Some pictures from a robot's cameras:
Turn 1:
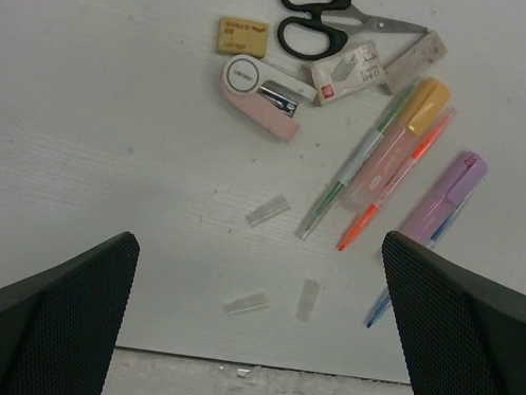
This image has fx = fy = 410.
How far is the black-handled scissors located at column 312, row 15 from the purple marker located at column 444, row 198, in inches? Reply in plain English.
Close to 6.9 in.

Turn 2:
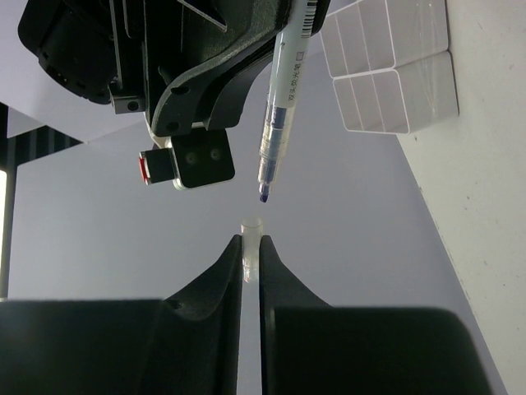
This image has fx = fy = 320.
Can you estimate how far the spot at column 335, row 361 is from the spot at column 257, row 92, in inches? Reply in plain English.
Looks like 38.5 in.

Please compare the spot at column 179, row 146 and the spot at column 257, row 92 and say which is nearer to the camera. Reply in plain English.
The spot at column 179, row 146, by the look of it.

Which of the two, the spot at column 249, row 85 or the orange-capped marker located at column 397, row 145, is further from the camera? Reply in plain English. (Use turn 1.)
The orange-capped marker located at column 397, row 145 is the farther one.

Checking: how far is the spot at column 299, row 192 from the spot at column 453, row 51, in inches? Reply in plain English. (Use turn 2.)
It's about 18.8 in.

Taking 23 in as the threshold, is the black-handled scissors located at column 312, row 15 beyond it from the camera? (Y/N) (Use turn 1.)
N

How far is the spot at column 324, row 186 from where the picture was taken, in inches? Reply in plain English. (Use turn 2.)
I'd say 31.9 in.

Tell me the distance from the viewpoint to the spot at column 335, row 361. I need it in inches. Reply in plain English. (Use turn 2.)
Around 1.3 in.

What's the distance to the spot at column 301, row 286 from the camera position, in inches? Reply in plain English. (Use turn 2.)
The spot at column 301, row 286 sits about 3.3 in away.

